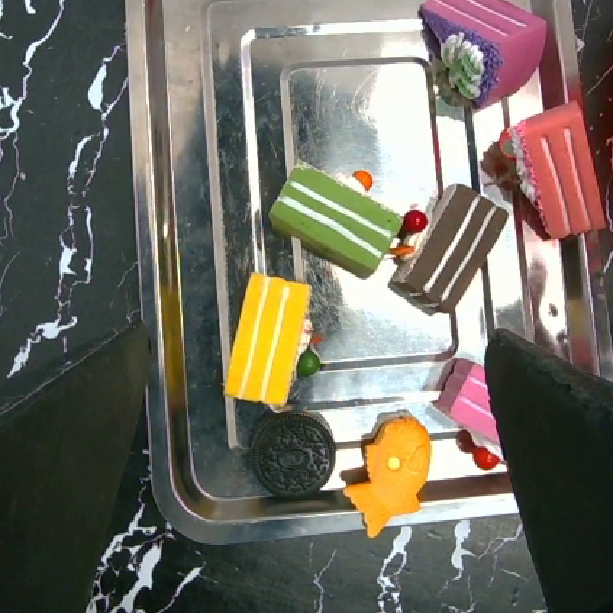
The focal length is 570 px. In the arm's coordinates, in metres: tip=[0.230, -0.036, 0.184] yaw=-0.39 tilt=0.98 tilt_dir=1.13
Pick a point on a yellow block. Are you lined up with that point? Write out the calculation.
Yellow block: pixel (276, 305)
Where the gripper would land, going straight down: (300, 334)
Offset right in the image ≈ -0.013 m
Offset up in the image ≈ 0.015 m
Image right, in the arm's axes = (cos(yaw), sin(yaw)) = (cos(-0.39), sin(-0.39)) = (0.925, -0.380)
Image up, in the arm's axes = (-sin(yaw), cos(yaw)) = (0.380, 0.925)
Move = offset right × image right + offset up × image up = -0.013 × (0.925, -0.380) + 0.015 × (0.380, 0.925) = (-0.006, 0.019) m
Goal = tip + move = (0.230, -0.036) + (-0.006, 0.019) = (0.224, -0.017) m
Distance to move = √((-0.006)² + 0.019²) = 0.01992 m
Lined up (within 0.02 m)? 0.01992 < 0.02, so yes
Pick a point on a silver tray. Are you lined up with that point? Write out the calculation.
Silver tray: pixel (278, 51)
Where the gripper would land, going straight down: (300, 334)
Offset right in the image ≈ -0.013 m
Offset up in the image ≈ 0.166 m
Image right, in the arm's axes = (cos(yaw), sin(yaw)) = (cos(-0.39), sin(-0.39)) = (0.925, -0.380)
Image up, in the arm's axes = (-sin(yaw), cos(yaw)) = (0.380, 0.925)
Move = offset right × image right + offset up × image up = -0.013 × (0.925, -0.380) + 0.166 × (0.380, 0.925) = (0.051, 0.158) m
Goal = tip + move = (0.230, -0.036) + (0.051, 0.158) = (0.281, 0.122) m
Distance to move = √(0.051² + 0.158²) = 0.166 m
Lined up (within 0.02 m)? 0.166 ≥ 0.02, so no
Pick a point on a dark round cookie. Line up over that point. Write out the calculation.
Dark round cookie: pixel (292, 445)
Where the gripper would land, going straight down: (300, 334)
Offset right in the image ≈ -0.004 m
Offset up in the image ≈ -0.058 m
Image right, in the arm's axes = (cos(yaw), sin(yaw)) = (cos(-0.39), sin(-0.39)) = (0.925, -0.380)
Image up, in the arm's axes = (-sin(yaw), cos(yaw)) = (0.380, 0.925)
Move = offset right × image right + offset up × image up = -0.004 × (0.925, -0.380) + (-0.058) × (0.380, 0.925) = (-0.026, -0.052) m
Goal = tip + move = (0.230, -0.036) + (-0.026, -0.052) = (0.204, -0.088) m
Distance to move = √((-0.026)² + (-0.052)²) = 0.058 m
Lined up before moving (within 0.02 m)? 0.058 ≥ 0.02, so no
